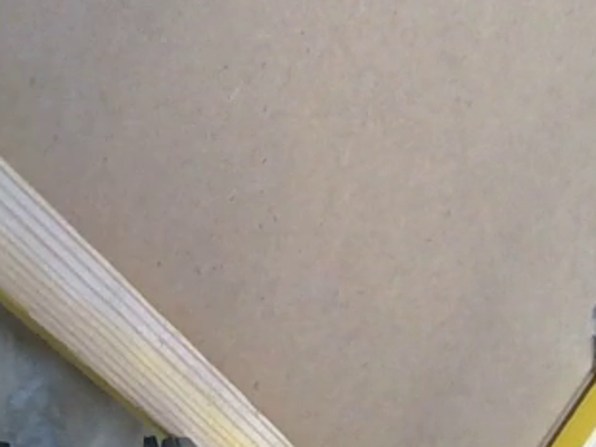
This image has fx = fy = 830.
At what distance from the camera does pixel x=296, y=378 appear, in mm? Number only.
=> 186
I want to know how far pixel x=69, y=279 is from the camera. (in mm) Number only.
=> 133
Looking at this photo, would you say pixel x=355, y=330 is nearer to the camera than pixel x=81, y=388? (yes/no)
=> No
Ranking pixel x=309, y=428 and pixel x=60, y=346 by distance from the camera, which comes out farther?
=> pixel x=309, y=428
